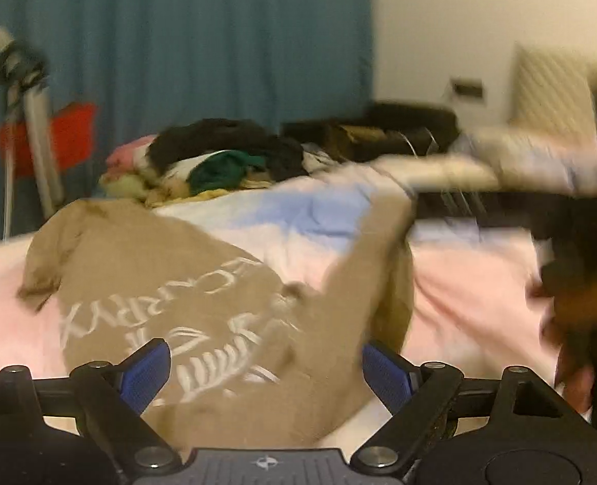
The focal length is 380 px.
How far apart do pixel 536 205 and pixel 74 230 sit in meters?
0.503

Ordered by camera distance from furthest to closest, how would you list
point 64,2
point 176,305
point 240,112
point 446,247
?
point 240,112, point 64,2, point 446,247, point 176,305

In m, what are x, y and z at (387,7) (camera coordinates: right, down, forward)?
(0.508, -1.286, 1.756)

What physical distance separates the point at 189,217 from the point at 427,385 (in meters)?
0.580

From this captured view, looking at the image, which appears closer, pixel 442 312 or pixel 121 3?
pixel 442 312

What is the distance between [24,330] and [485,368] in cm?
47.6

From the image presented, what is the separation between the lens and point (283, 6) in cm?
157.3

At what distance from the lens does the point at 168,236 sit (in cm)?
49.7

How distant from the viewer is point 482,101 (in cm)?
147.8

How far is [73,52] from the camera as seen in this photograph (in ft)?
3.884

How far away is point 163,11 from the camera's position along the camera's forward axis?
1321mm

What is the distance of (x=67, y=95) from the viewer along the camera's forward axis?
1235 mm

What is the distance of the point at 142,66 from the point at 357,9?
46.34 inches

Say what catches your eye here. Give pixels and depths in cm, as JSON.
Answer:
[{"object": "tan T-shirt", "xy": [172, 297], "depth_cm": 38.8}]

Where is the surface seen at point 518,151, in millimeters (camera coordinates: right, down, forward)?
(585, -240, 865)

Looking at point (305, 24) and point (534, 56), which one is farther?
point (305, 24)

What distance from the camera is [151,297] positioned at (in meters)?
0.388

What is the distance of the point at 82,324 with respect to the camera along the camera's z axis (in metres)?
0.341
